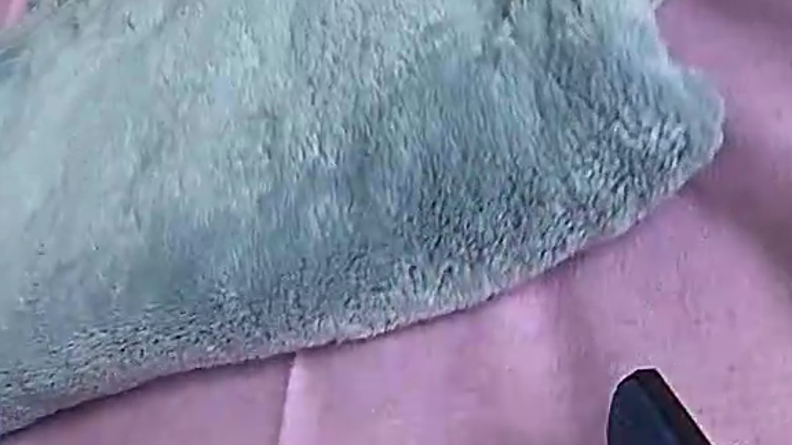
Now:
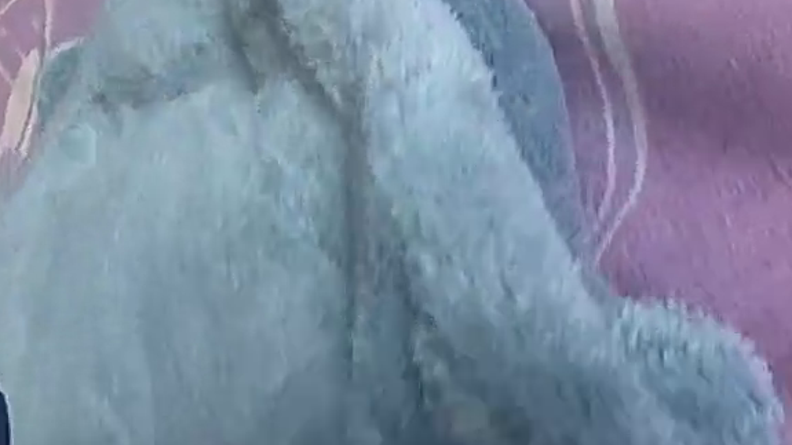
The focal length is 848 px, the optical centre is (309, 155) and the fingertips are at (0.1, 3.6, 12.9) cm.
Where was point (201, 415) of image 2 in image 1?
[358, 32]
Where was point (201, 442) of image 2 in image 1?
[353, 45]
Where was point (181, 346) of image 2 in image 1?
out of view
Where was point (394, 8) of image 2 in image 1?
out of view
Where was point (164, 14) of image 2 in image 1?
out of view
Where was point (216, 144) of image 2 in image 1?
out of view
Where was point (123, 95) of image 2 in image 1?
out of view
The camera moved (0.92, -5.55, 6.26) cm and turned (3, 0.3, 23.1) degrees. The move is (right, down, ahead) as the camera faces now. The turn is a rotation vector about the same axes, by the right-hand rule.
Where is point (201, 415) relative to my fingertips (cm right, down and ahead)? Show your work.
Match in image 1: (358, 32)
Lens distortion: small
Without the rotation = (358, 32) rotated by (-3, -0.3, -23.1) degrees = (310, 67)
Parallax in y = 67 - 415 = -348 px
Pixels from centre = 67 - 155 = -88 px
Depth = (focal length × move down - pixels from centre × move ahead) / parallax = (848 × (-5.55) - (-88) × 6.26) / (-348) = (-4706.4 - (-550.88)) / (-348) = -4155.52 / (-348) = 11.9 cm
Right of the camera = (x - centre x) × depth / focal length = (201 - 309) × 11.9 / 848 = -1.5 cm
Down from the camera = (y - centre y) × depth / focal length = (415 - 155) × 11.9 / 848 = 3.6 cm
Offset = (right, down, depth) - fingertips = (-1.5, 3.6, 11.9) - (0.1, 3.6, 12.9) = (-1.6, 0.0, -1.0) cm
Between the fingers? yes
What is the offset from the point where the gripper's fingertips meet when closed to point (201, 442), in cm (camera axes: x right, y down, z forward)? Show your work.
Match in image 1: (353, 45)
Lens distortion: small
Without the rotation = (353, 45) rotated by (-3, -0.3, -23.1) degrees = (311, 81)
Parallax in y = 81 - 442 = -361 px
Pixels from centre = 81 - 155 = -74 px
Depth = (focal length × move down - pixels from centre × move ahead) / parallax = (848 × (-5.55) - (-74) × 6.26) / (-361) = (-4706.4 - (-463.24)) / (-361) = -4243.16 / (-361) = 11.8 cm
Right of the camera ≈ -1.6 cm
Down from the camera ≈ 4.2 cm
Offset = (right, down, depth) - fingertips = (-1.6, 4.2, 11.8) - (0.1, 3.6, 12.9) = (-1.7, 0.6, -1.1) cm
Between the fingers? yes
